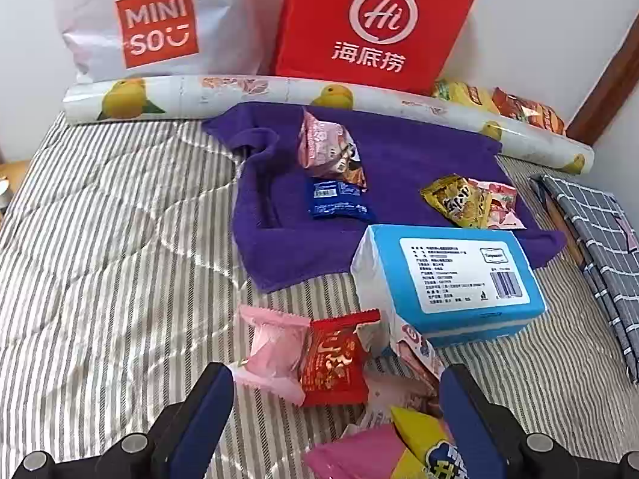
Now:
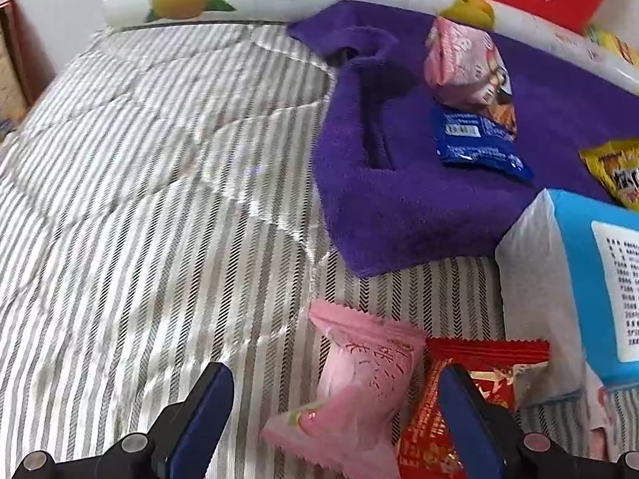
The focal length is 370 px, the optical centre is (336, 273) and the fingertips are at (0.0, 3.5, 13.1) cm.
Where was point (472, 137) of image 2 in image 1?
[331, 197]
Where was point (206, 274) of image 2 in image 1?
[175, 301]
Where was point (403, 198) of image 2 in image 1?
[288, 245]
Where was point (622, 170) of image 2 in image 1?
[448, 198]
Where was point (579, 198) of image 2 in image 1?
[396, 226]
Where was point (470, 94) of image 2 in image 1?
[328, 168]
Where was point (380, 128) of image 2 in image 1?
[271, 200]
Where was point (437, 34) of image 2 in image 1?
[305, 129]
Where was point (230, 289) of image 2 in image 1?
[191, 308]
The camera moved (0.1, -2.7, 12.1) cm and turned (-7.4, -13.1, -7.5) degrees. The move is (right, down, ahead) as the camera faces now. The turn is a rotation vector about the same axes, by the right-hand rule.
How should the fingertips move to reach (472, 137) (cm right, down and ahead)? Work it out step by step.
Same point in image 1: (331, 197)
Lens distortion: too large to triangulate
Depth by eye ≈ 20.9 cm
Right of the camera ≈ 8.5 cm
Down from the camera ≈ -8.5 cm
Offset = (right, down, depth) - fingertips = (8.5, -8.5, 20.9) - (0.0, 3.5, 13.1) = (8.5, -12.0, 7.8) cm
Between the fingers? no
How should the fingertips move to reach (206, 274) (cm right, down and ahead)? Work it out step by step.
Same point in image 1: (175, 301)
Lens distortion: too large to triangulate
Depth by eye ≈ 16.8 cm
Right of the camera ≈ -6.1 cm
Down from the camera ≈ 0.0 cm
Offset = (right, down, depth) - fingertips = (-6.1, 0.0, 16.8) - (0.0, 3.5, 13.1) = (-6.1, -3.5, 3.7) cm
Between the fingers? no
